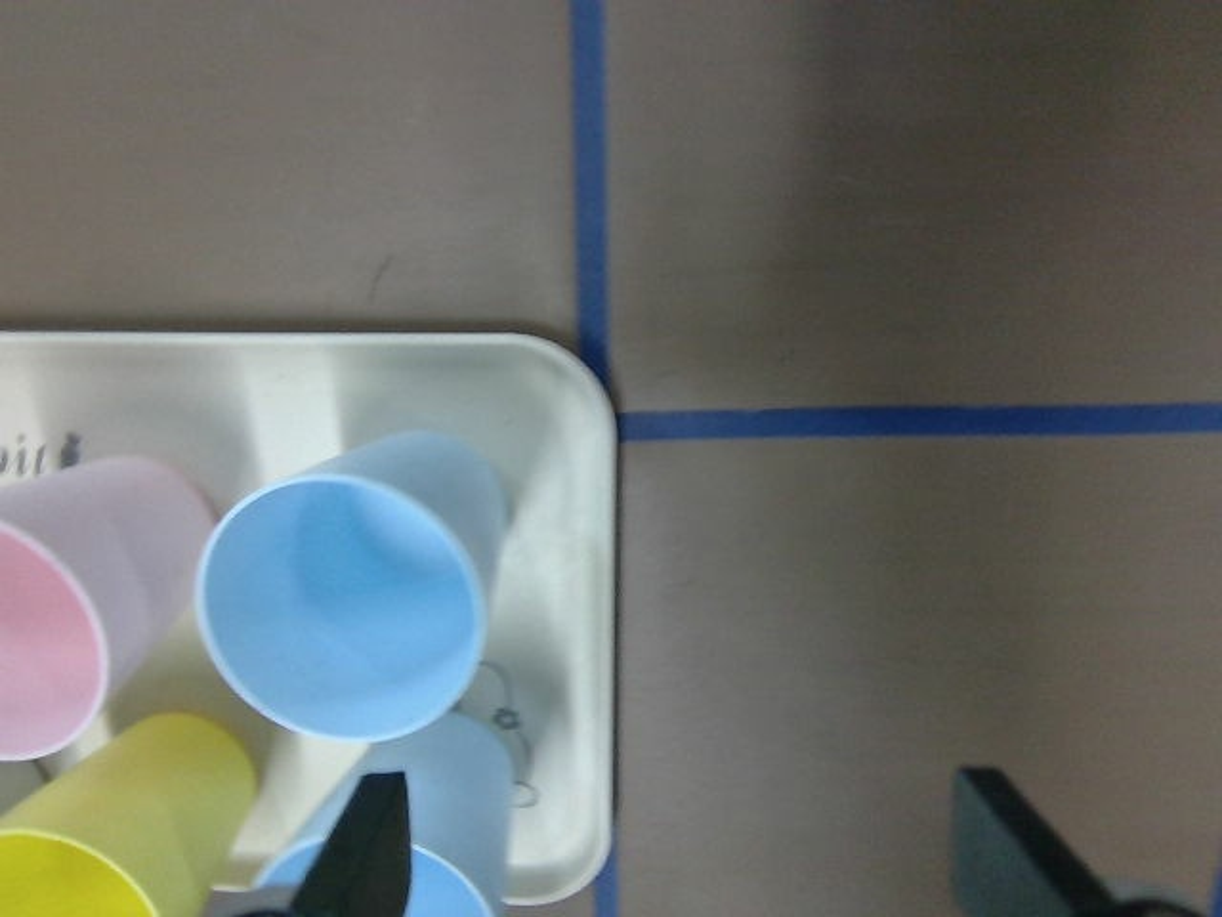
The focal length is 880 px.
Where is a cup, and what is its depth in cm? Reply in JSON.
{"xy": [346, 577], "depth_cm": 28.7}
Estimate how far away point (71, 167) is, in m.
0.282
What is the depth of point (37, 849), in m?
0.267
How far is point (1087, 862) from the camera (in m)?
0.338
